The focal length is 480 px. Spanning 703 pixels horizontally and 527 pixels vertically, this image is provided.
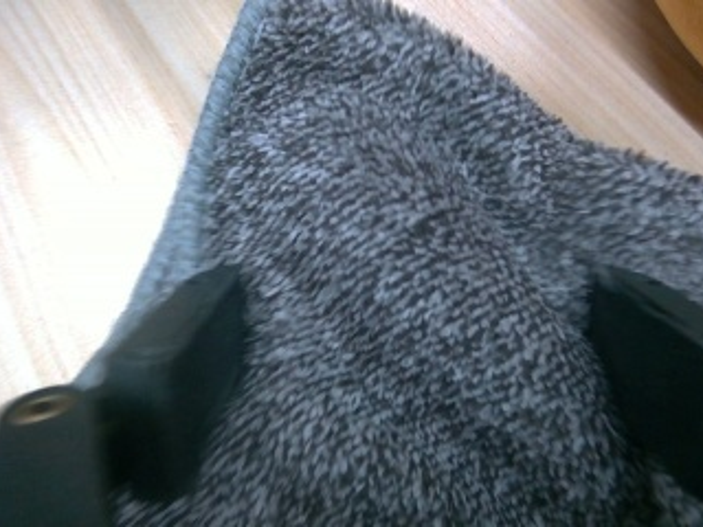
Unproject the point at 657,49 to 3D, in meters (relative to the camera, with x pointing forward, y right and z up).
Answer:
(0.128, 0.086, 0.060)

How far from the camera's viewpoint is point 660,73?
0.413ft

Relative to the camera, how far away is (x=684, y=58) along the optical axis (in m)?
0.127

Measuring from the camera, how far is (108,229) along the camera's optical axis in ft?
0.385

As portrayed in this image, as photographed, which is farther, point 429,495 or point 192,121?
point 192,121

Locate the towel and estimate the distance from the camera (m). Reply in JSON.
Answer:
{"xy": [460, 253], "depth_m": 0.093}

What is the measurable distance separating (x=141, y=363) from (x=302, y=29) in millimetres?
90

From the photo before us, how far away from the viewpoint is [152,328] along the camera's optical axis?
0.071 metres

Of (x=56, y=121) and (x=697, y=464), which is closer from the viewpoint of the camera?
(x=697, y=464)

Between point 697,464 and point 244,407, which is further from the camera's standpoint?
point 244,407

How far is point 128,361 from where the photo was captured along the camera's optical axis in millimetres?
62

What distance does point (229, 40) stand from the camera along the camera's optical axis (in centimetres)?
12.0

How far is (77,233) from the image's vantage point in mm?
117

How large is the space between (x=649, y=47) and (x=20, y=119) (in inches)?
6.73

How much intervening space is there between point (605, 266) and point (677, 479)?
4.1 cm

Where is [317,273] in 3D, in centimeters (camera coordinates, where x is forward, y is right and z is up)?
(9.5, -0.7, -0.2)

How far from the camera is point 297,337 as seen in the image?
0.093m

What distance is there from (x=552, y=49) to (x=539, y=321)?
0.273 feet
